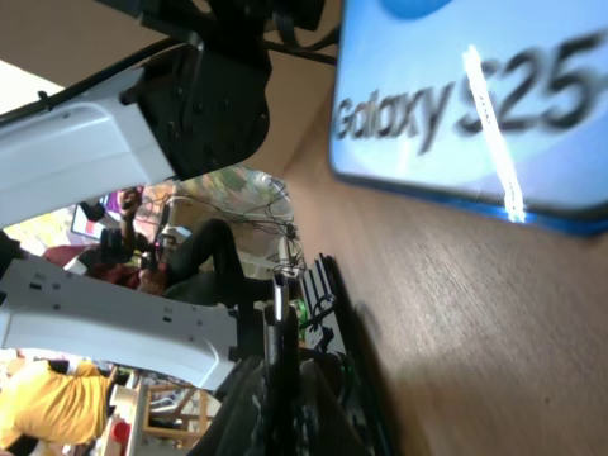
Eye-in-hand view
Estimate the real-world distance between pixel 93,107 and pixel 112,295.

My estimate is 181 millimetres.

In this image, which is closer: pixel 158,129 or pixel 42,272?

Pixel 158,129 is closer to the camera.

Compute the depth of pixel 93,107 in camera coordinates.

Estimated at 225 millimetres.

